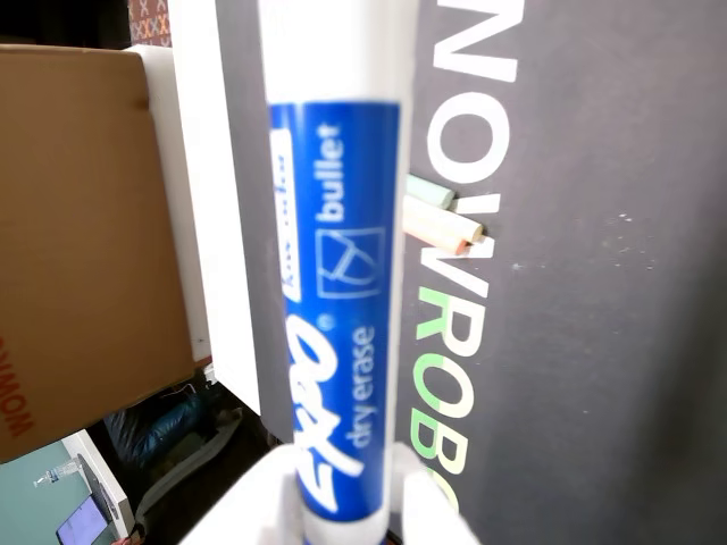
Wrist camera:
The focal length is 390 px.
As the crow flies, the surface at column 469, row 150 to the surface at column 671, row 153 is 0.075 m.
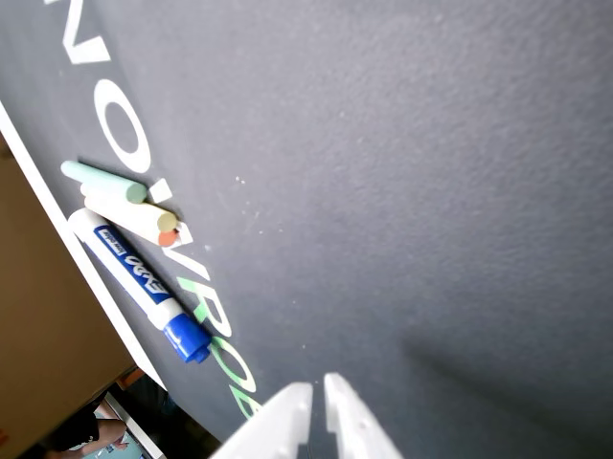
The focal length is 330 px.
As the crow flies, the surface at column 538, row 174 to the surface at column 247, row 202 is 0.078 m.
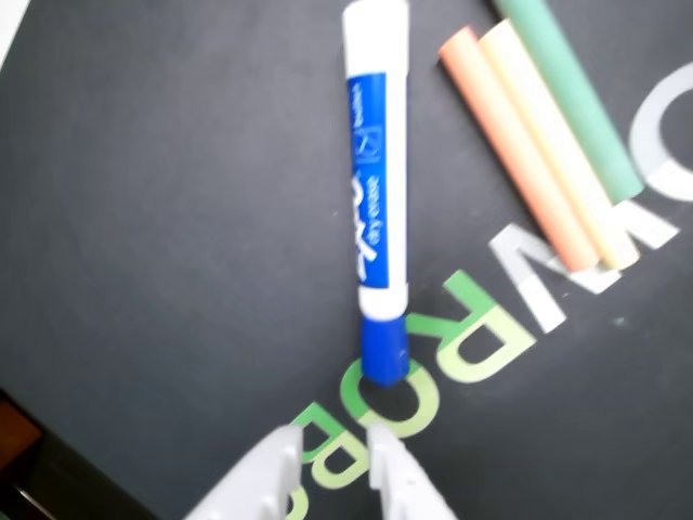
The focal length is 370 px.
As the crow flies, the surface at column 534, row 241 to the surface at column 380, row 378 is 0.071 m.
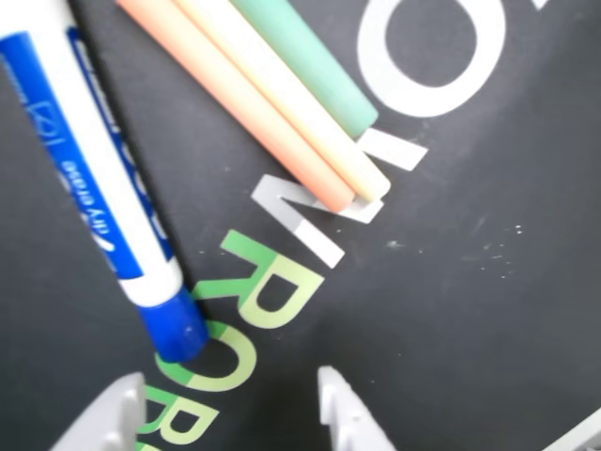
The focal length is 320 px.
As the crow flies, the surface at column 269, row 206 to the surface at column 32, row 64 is 0.067 m.
